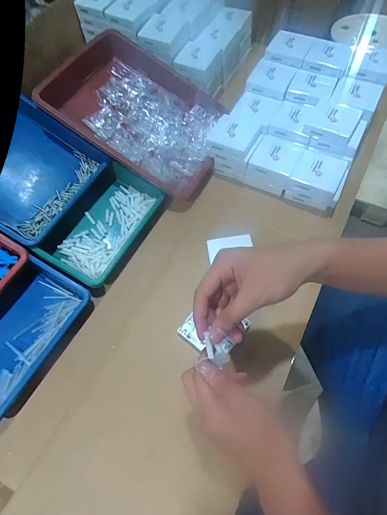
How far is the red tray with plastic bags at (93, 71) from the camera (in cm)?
61.3
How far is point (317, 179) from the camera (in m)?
0.539
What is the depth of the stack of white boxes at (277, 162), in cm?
59.9
